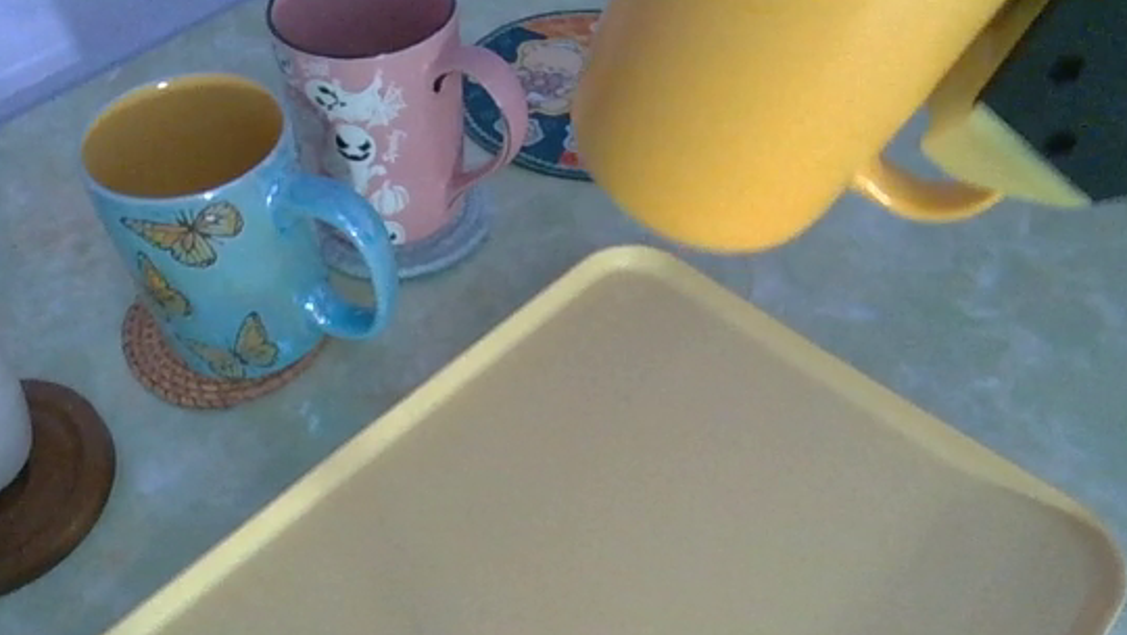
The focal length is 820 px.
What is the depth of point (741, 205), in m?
0.20
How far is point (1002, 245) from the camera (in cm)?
43.9
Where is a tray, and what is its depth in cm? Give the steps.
Location: (606, 573)
Opposite edges: (193, 567), (1123, 567)
Size in pixels = 1123 - 193 = 930 px
True size ≈ 36.9 cm
Distance from the camera = focal length × true size / size in pixels = 820 × 36.9 / 930 = 32.5 cm
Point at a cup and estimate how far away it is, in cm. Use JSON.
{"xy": [760, 53], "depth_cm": 16.9}
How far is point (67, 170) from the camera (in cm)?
50.6
